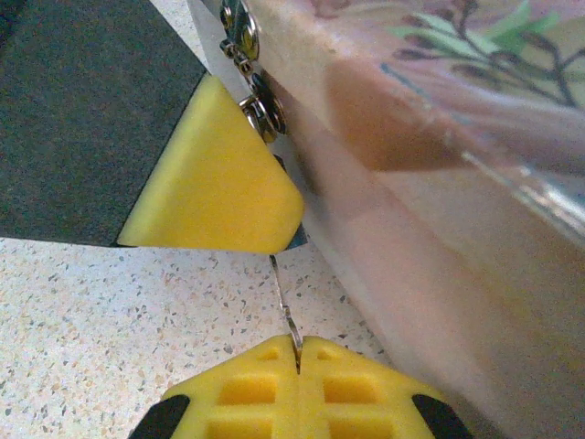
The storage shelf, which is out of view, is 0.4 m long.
Would the spot at (286,306) be more than 0.1 meters from the camera in this shot? Answer yes or no.
yes
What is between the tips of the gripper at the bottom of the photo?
A thin, jagged piece of metal
Depth to the spot at (271,193), please. Report lengths in metres. A rough figure will do. Tell me briefly.
0.08 meters or so.
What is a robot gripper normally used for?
Grasping and holding objects
If I'm looking through this camera, how far away is the spot at (256,105)? Report lengths in metres. A rough figure will do. Answer in a sentence.
The depth is 0.10 meters.
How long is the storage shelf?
0.4 m
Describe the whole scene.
A yellow gripper at the bottom has a thin piece of metal between its tips, above a pale speckled surface. On the right is a pinkish object with a floral design and shiny metal fittings on its side. At the upper left, a yellow piece with a dark grey covering reaches toward those fittings.
